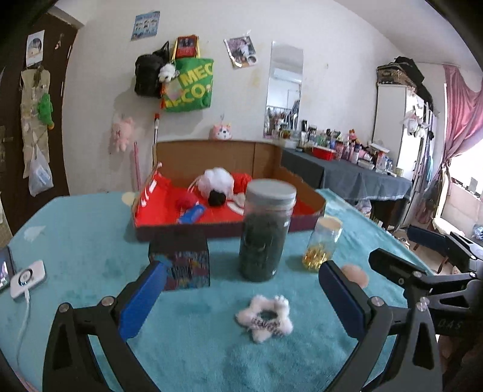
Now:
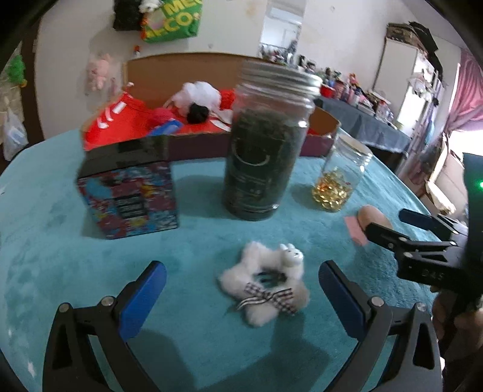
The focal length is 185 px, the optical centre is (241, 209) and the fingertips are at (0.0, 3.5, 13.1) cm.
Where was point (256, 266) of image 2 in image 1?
[258, 308]
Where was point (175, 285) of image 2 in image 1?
[208, 320]
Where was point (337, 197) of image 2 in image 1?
[319, 263]
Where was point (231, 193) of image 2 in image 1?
[243, 265]
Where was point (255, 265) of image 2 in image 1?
[258, 308]
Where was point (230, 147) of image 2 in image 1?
[242, 235]
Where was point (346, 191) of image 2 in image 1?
[325, 258]
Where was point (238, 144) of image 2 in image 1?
[247, 237]
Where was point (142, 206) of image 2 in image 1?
[188, 272]
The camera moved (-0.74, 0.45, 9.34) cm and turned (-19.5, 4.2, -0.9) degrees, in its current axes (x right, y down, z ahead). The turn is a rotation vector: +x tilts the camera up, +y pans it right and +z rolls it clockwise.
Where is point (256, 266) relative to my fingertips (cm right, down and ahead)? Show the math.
In image 1: (258, 308)
Lens distortion: too large to triangulate
Depth by eye ≈ 12.4 cm
Right of the camera ≈ 1.0 cm
Down from the camera ≈ 4.0 cm
From the fingertips = (right, down, depth) - fingertips = (1.0, 4.0, 12.4) - (0.0, 3.5, 13.1) = (1.0, 0.5, -0.7) cm
Between the fingers? yes
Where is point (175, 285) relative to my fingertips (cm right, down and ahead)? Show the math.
In image 1: (208, 320)
Lens distortion: too large to triangulate
Depth by eye ≈ 11.4 cm
Right of the camera ≈ -4.5 cm
Down from the camera ≈ 5.3 cm
From the fingertips = (right, down, depth) - fingertips = (-4.5, 5.3, 11.4) - (0.0, 3.5, 13.1) = (-4.5, 1.8, -1.7) cm
Between the fingers? maybe
